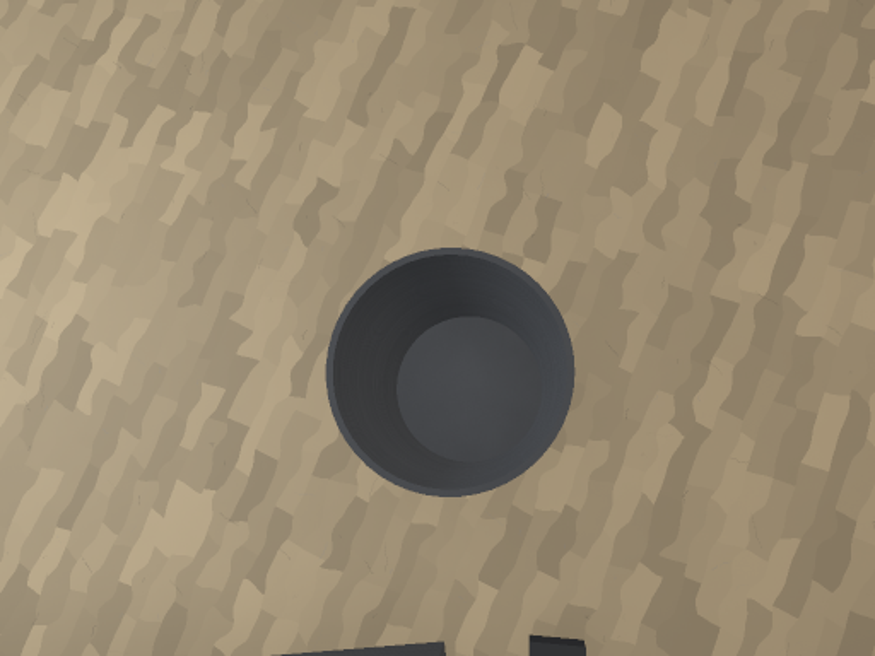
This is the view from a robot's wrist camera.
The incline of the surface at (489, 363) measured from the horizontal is 0 degrees.
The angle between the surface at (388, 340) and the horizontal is 87 degrees.
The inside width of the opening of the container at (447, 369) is 0.08 m.
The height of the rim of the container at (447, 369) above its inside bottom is 0.10 m.
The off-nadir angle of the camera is 11 degrees.
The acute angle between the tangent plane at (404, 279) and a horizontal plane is 87 degrees.
